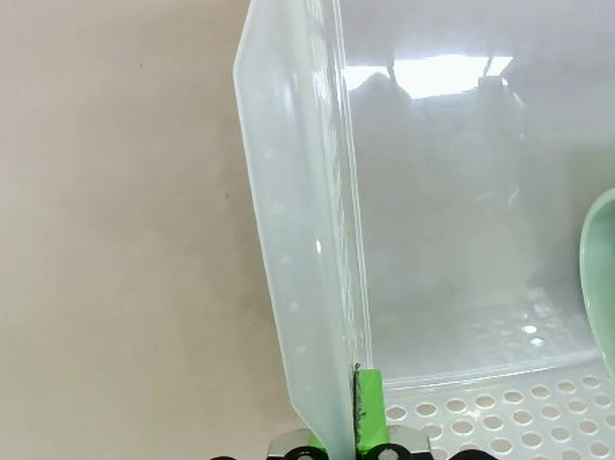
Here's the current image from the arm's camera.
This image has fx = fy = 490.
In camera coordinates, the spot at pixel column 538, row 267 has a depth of 17.2 cm.
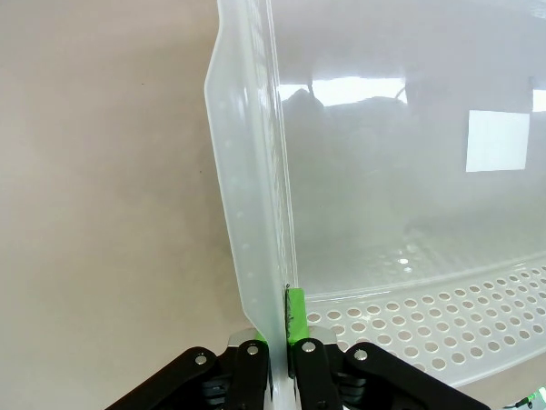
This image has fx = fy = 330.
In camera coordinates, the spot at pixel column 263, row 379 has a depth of 8.4 cm.
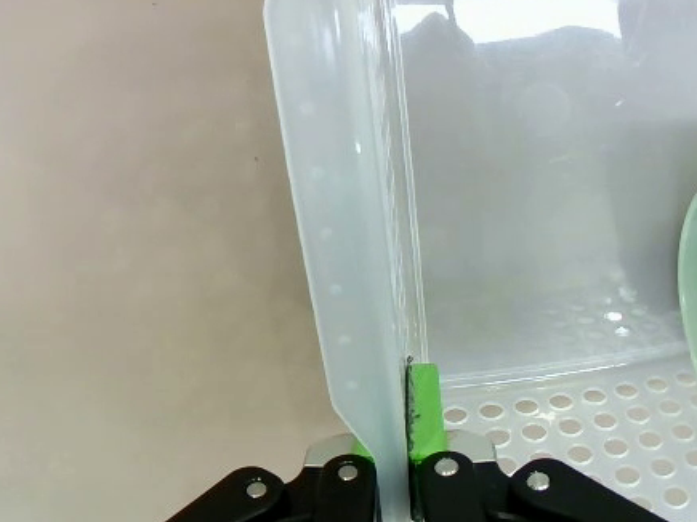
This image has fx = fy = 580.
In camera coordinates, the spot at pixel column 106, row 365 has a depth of 19.9 cm.
